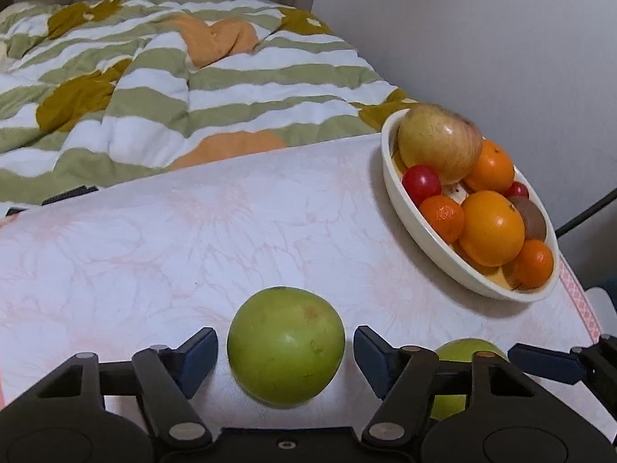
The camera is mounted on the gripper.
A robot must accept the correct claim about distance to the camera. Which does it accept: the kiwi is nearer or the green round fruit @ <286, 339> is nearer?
the green round fruit is nearer
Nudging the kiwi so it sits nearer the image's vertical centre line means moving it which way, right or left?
left
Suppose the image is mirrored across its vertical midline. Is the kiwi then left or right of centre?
left
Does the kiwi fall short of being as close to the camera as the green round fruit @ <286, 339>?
yes
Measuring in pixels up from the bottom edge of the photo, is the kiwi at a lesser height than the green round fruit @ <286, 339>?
no
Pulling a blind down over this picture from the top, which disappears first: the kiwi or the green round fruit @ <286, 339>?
the kiwi
